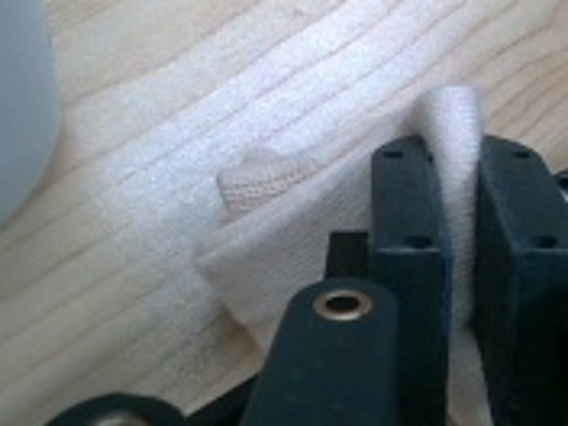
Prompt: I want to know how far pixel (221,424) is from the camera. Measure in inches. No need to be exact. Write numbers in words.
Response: Three inches

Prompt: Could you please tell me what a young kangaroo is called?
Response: A joey.

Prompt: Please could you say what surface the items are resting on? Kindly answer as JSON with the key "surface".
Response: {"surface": "light wood with visible grain"}

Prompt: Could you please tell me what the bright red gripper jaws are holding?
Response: The jaws are black; they hold pale fabric.

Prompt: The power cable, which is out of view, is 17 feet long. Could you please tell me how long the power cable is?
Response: The power cable is 17 feet long.

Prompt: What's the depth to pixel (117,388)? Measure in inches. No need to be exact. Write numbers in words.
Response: Five inches

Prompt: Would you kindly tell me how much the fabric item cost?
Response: Sorry, the photo can't show that.

